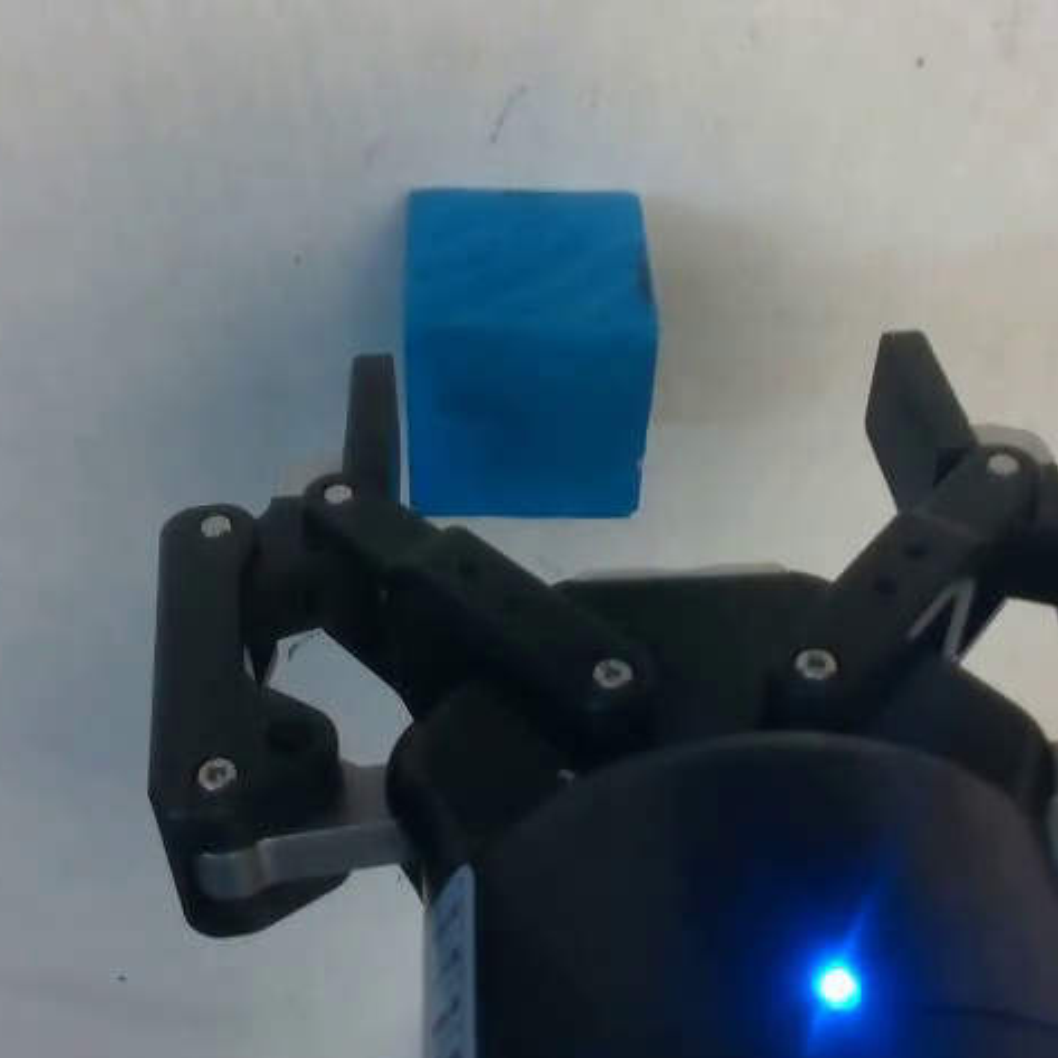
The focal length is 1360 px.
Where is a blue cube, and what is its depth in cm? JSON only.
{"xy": [529, 303], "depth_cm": 26.0}
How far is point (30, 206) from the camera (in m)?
0.295
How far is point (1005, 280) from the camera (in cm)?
30.4
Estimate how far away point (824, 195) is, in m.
0.290
